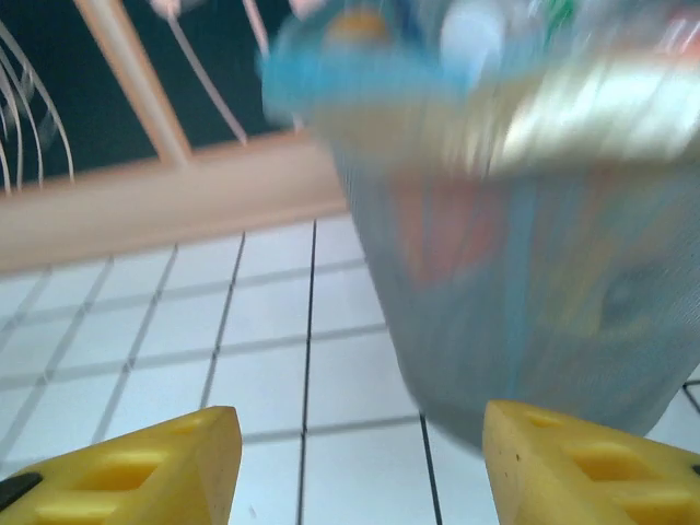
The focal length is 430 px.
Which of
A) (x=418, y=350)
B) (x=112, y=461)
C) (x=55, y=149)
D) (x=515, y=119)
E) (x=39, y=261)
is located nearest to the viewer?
(x=112, y=461)

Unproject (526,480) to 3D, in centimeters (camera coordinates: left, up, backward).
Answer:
(-2.9, -3.5, -7.1)

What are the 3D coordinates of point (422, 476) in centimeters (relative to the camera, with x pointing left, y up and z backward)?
(-5.4, -15.5, -31.8)

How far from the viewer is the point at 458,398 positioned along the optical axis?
0.948 feet

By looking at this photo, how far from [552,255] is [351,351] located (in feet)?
0.887

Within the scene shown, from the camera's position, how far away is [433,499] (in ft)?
1.001

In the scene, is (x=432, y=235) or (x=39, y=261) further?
(x=39, y=261)

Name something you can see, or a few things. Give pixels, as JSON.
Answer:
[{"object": "bin", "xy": [537, 273]}]

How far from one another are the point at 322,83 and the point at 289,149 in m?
0.407

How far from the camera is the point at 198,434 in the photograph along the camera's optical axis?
7.6 cm

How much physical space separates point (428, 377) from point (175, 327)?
0.314 metres

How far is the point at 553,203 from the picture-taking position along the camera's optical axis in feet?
0.490

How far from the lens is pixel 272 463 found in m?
0.348

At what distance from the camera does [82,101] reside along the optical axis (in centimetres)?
51.0

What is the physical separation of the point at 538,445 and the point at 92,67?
0.585 metres

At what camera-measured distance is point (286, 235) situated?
573mm

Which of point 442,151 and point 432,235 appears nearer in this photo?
point 442,151

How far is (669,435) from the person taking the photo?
30.5 cm
